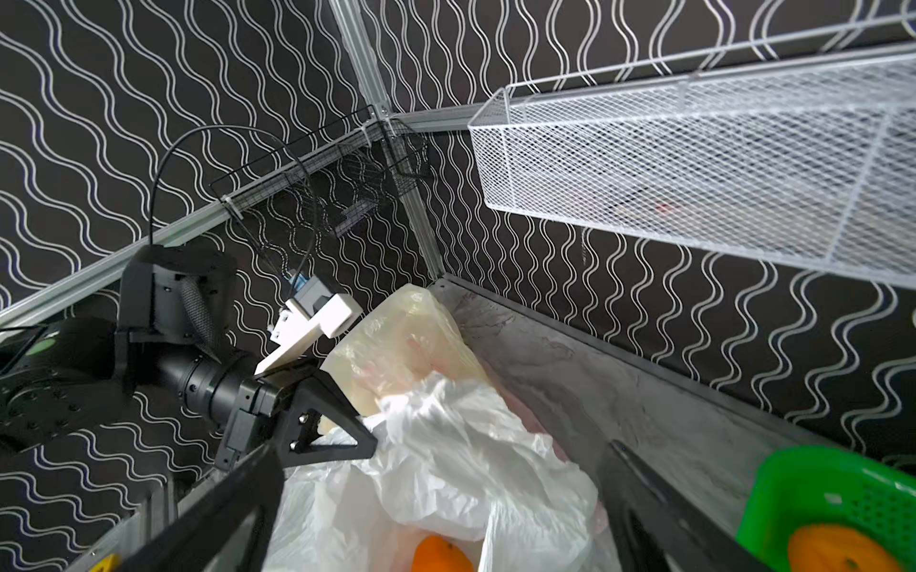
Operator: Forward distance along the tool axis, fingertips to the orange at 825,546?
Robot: 10.3 centimetres
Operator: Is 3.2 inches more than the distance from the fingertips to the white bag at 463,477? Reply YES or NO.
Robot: NO
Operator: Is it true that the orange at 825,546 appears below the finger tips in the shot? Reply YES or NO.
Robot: YES
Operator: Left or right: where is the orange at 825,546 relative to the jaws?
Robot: right
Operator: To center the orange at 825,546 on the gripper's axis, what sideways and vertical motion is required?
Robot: 35.0 centimetres right and 24.9 centimetres down
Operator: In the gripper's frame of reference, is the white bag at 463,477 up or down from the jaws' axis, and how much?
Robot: 14.8 centimetres down
